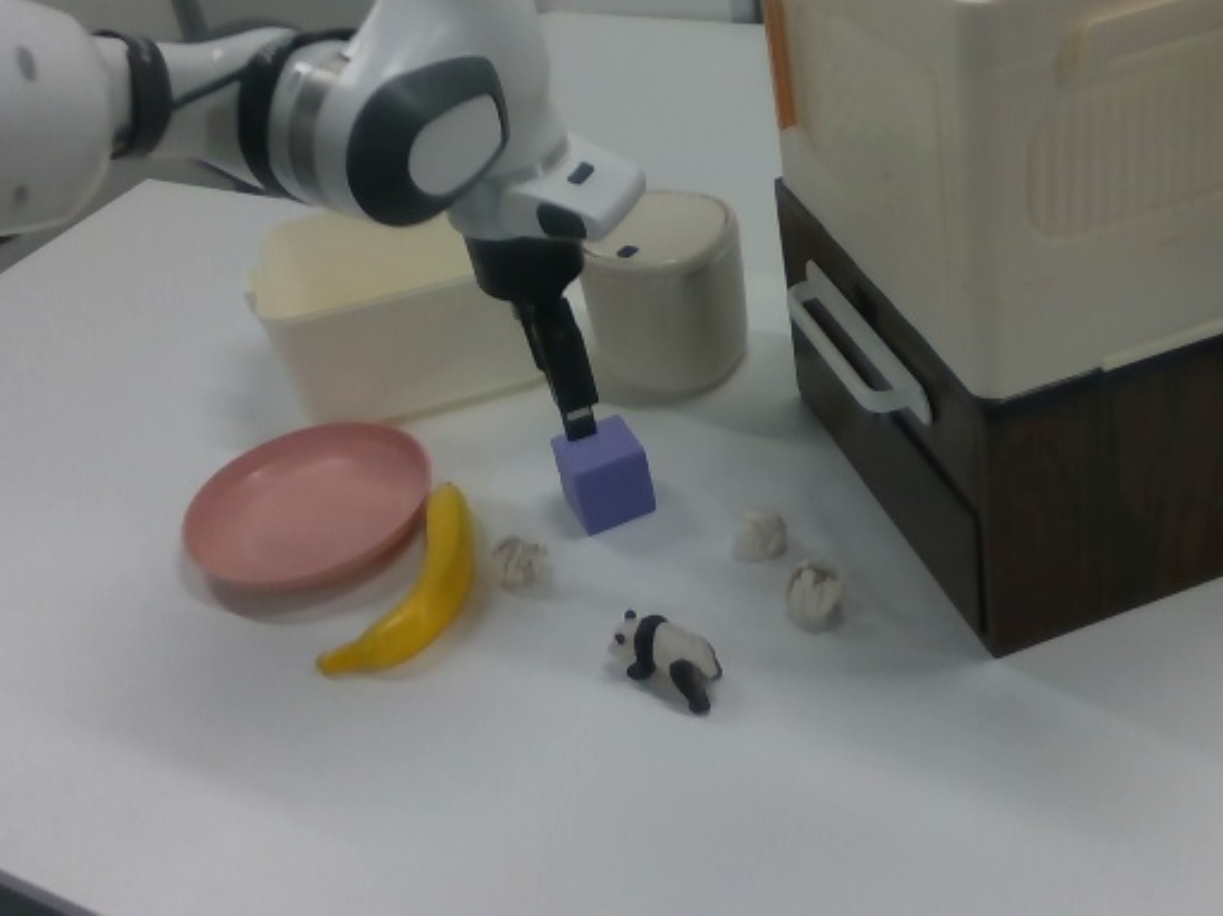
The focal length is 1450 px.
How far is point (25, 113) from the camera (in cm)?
58.9
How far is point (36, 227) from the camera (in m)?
0.629
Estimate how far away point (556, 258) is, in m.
0.935
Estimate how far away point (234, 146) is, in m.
0.825
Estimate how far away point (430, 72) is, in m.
0.794
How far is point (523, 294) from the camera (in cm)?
94.1
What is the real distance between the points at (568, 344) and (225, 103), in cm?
25.6
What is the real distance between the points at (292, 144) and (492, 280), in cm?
18.3
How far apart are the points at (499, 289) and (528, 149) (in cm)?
10.9
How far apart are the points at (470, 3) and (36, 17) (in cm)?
25.4
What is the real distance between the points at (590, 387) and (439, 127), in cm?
23.1
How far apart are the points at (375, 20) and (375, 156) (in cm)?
8.4
